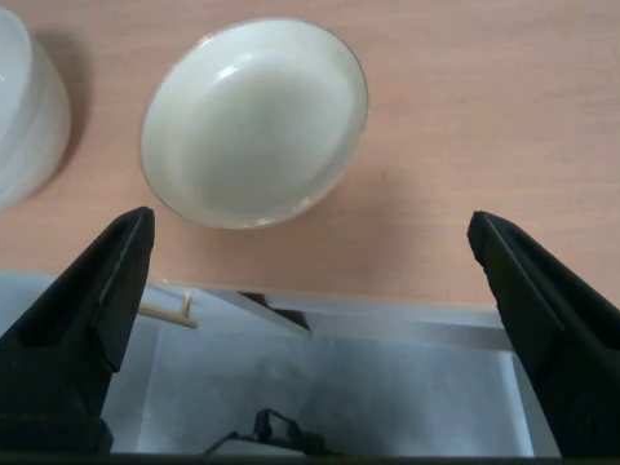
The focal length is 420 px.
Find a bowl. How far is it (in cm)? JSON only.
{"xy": [255, 116], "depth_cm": 27.0}
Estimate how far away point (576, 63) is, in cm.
23.4
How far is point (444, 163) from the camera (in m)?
0.23
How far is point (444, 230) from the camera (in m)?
0.21
